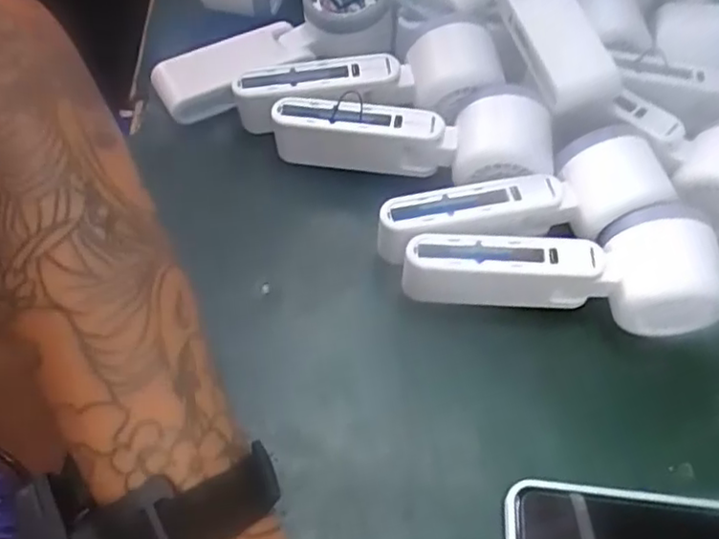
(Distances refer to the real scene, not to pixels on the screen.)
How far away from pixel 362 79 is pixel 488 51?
8.5 centimetres

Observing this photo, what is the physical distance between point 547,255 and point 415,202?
76mm

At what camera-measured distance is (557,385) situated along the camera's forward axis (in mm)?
356

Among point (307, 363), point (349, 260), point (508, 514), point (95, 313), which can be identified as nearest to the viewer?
point (95, 313)

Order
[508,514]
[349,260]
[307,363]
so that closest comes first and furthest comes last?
1. [508,514]
2. [307,363]
3. [349,260]

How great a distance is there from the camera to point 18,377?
0.34 meters

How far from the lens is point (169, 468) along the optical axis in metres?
0.22

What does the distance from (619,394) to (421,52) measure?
234mm

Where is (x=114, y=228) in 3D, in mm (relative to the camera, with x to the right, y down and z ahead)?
(-88, -15, 233)

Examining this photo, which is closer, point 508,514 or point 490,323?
point 508,514

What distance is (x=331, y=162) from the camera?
0.41 metres

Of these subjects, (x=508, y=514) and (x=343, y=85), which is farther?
(x=343, y=85)

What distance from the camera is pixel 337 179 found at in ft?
1.39

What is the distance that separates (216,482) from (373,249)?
193 millimetres

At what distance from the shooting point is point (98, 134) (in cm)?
24.1

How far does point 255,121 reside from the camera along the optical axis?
417 mm

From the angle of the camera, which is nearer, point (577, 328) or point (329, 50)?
point (577, 328)

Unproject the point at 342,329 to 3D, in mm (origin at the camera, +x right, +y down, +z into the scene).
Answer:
(-10, 33, 368)

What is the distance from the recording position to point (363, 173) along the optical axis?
41.8 centimetres

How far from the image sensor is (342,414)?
340 millimetres

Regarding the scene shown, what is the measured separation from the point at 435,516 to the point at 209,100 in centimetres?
27.8

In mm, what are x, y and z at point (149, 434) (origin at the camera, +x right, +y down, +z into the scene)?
(-71, 56, 220)

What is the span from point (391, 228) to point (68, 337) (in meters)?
0.18
